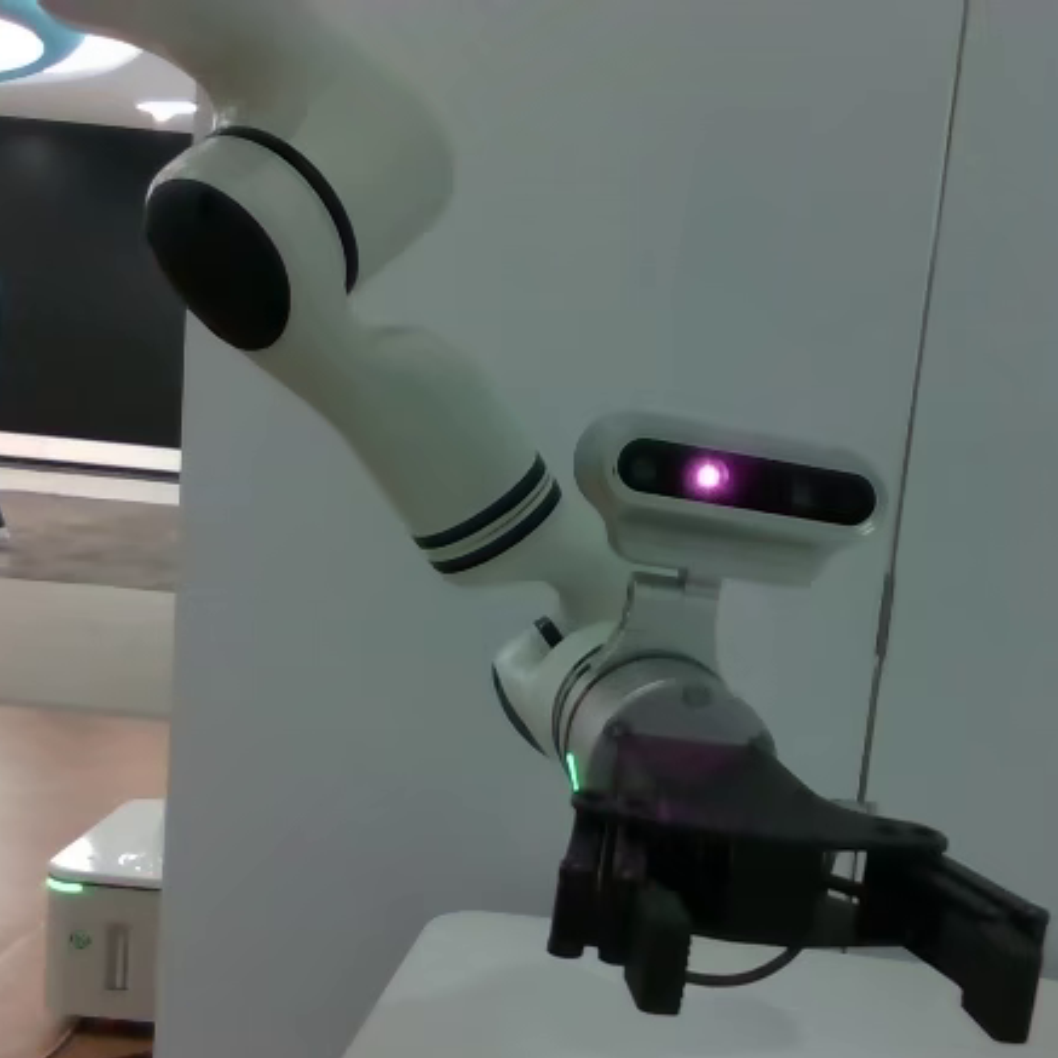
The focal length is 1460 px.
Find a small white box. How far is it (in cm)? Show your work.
Pixel: (105, 877)
Edges: (96, 1017), (107, 817)
Apparent size = √((107 - 96)² + (1017 - 817)²) = 200 px
Real size ≈ 30.1 cm
Depth = focal length · real size / apparent size = 1460 · 30.1 / 200 = 219.7 cm
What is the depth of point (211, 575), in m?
0.808
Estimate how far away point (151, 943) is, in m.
2.104
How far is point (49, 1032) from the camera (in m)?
2.129
